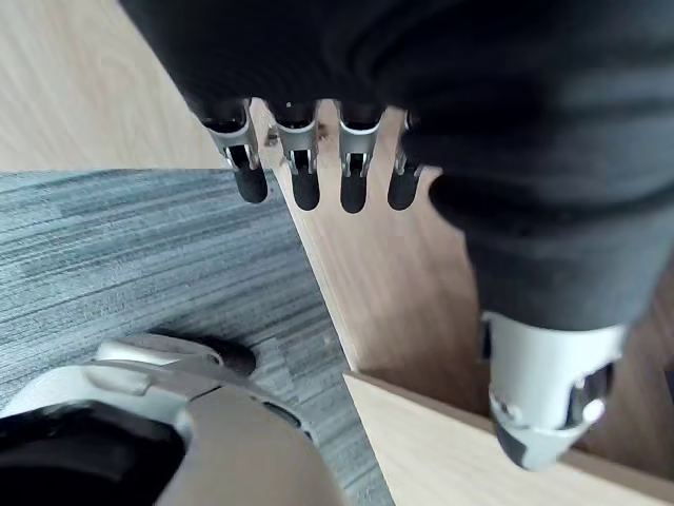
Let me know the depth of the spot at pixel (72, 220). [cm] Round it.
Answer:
53cm
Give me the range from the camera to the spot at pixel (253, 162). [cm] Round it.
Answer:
15cm
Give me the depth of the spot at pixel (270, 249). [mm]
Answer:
644mm
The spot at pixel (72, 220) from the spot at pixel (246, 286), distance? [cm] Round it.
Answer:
30cm
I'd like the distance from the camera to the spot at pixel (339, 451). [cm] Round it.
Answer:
63cm
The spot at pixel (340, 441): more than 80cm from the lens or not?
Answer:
no
